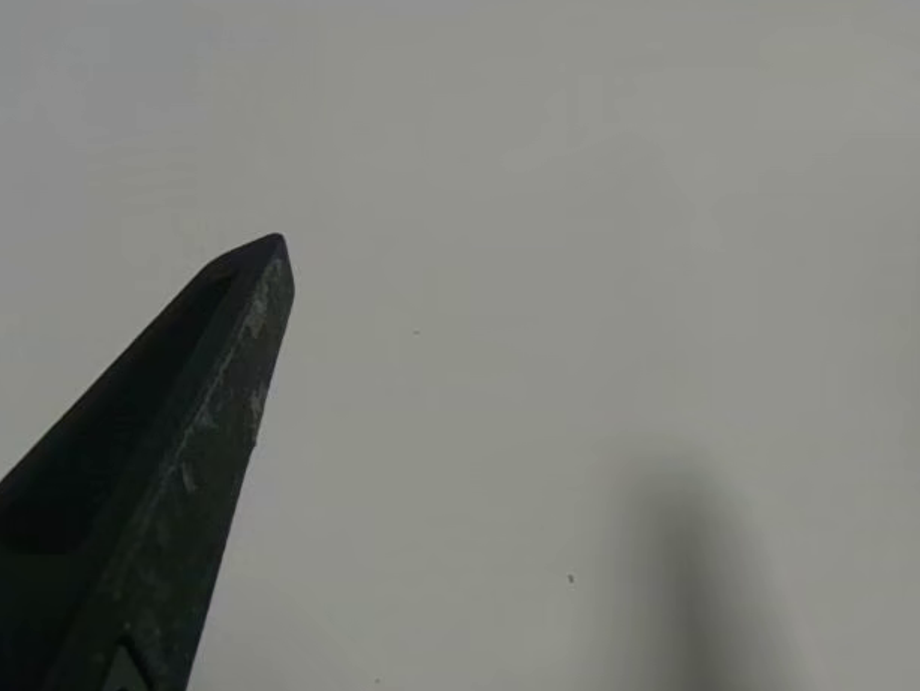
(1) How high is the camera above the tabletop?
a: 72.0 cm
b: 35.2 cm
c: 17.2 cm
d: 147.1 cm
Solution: c
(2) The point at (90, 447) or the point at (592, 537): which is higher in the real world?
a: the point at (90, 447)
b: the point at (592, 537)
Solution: a
